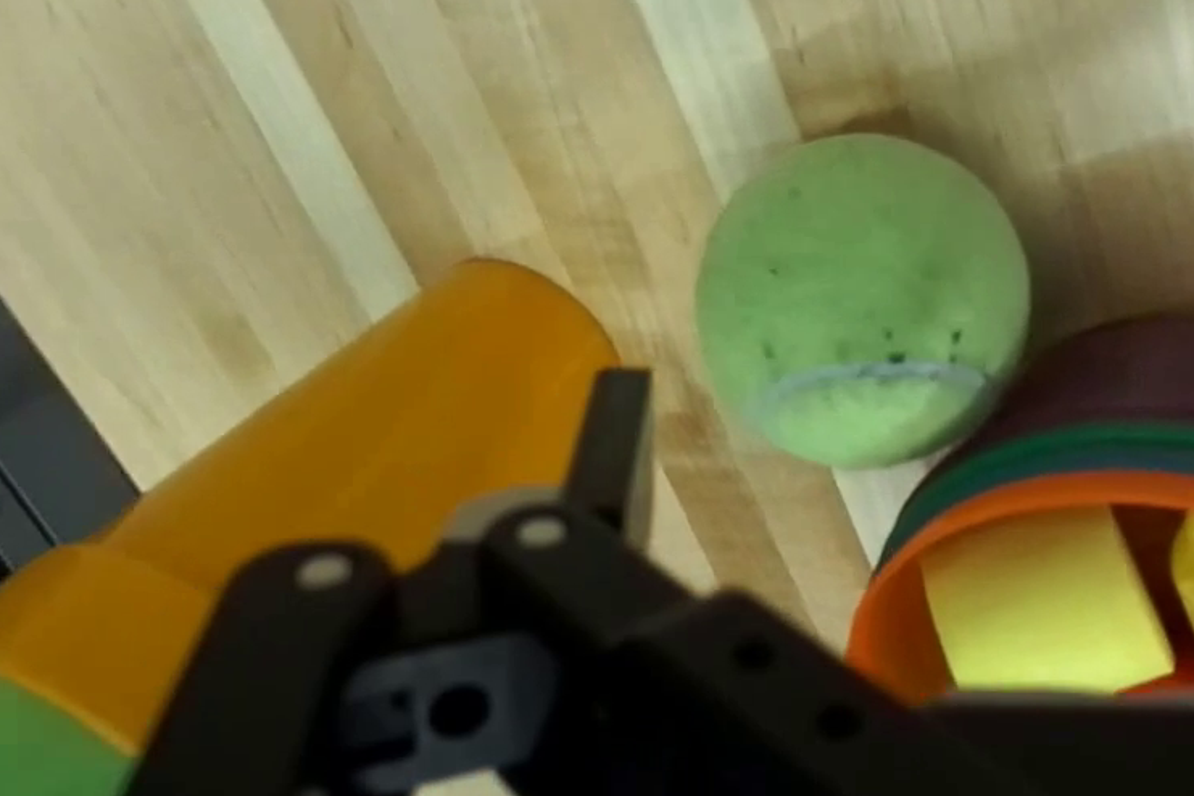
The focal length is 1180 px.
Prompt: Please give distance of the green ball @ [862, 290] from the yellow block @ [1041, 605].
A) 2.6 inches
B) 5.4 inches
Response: A

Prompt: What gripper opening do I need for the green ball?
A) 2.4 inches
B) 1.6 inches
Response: A

